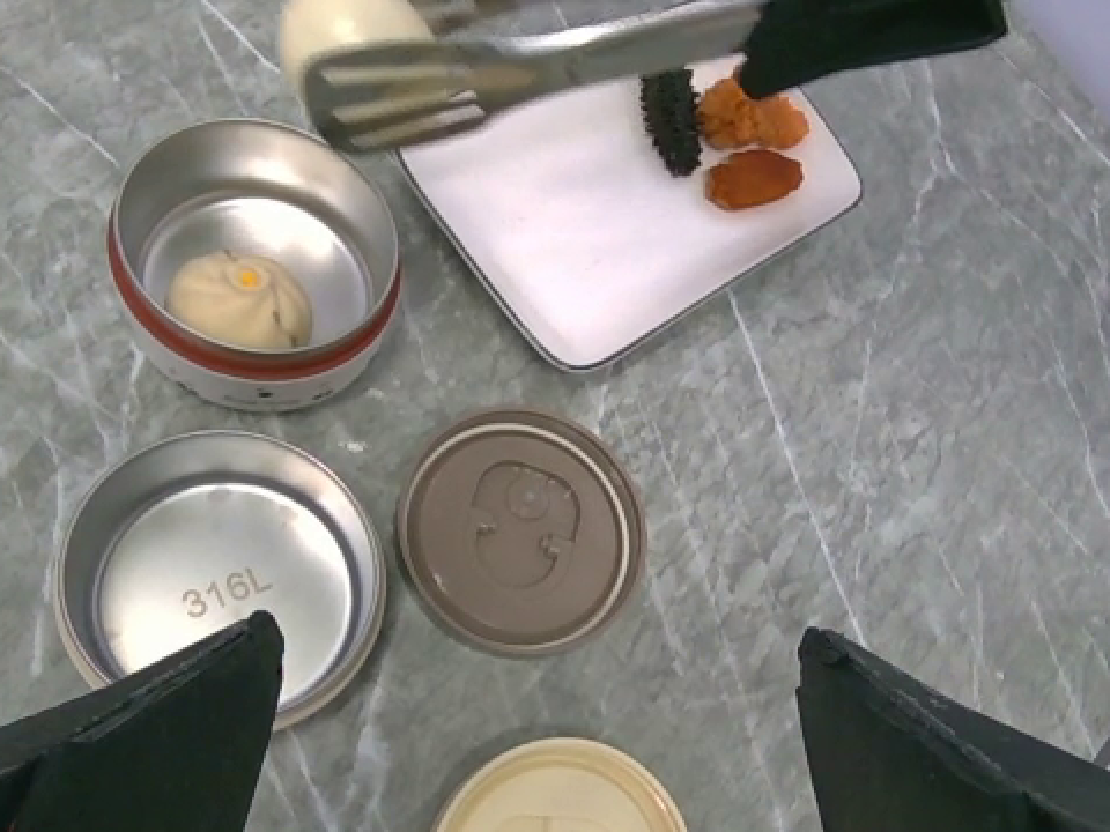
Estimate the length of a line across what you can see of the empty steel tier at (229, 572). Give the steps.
Real size ≈ 12.1 cm
Edges: (65, 533), (384, 609)
Size in the image = √((384 - 65)² + (609 - 533)²) = 328 px
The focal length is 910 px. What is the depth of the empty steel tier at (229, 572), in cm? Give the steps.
Depth = focal length · real size / size in the image = 910 · 12.1 / 328 = 33.6 cm
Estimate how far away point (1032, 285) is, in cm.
60.1
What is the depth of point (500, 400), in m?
0.443
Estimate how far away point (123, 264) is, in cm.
34.1
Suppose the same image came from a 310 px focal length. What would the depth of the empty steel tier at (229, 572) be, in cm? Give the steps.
Depth = focal length · real size / size in the image = 310 · 12.1 / 328 = 11.4 cm
